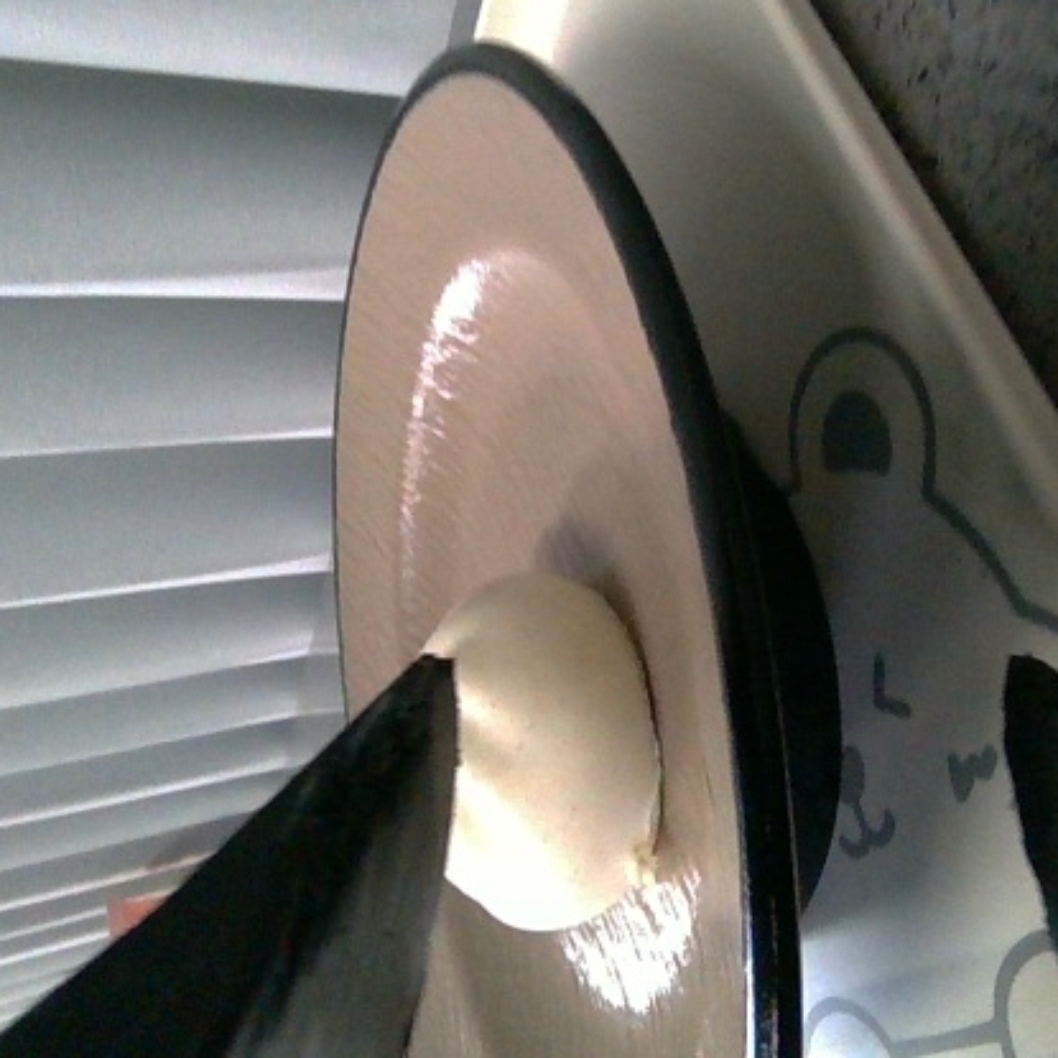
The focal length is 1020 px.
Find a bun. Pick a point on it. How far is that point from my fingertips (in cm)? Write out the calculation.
Where the fingertips would meet: pixel (705, 686), depth ~ 10.0 cm
Bun: pixel (554, 755), depth ~ 15.1 cm
Forward = object depth - fingertip depth = 15.1 - 10.0 = 5.1 cm
Right of the fingertips ~ -1.8 cm
Down from the fingertips ~ 2.2 cm
Distance = sqrt(forward**2 + right**2 + down**2) = sqrt(5.1**2 + (-1.8)**2 + 2.2**2) = 5.8 cm
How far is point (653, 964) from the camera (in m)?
0.167
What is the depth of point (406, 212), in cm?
21.0
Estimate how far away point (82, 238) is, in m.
0.378
